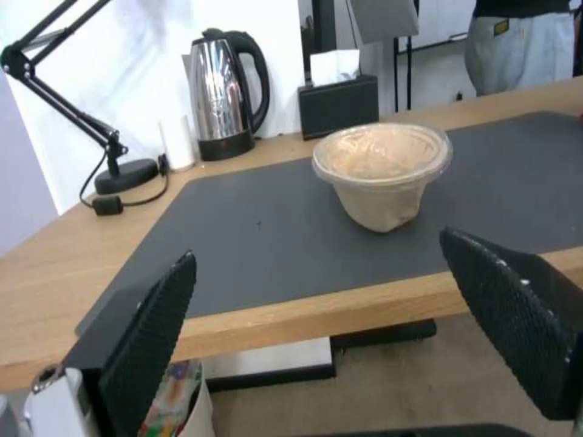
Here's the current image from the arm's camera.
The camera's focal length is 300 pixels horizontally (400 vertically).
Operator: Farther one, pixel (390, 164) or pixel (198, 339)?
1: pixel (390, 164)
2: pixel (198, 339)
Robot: 1: pixel (390, 164)
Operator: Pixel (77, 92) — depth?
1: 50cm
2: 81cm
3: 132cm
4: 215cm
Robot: 2: 81cm
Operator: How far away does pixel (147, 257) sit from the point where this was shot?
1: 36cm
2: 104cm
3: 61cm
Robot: 1: 36cm
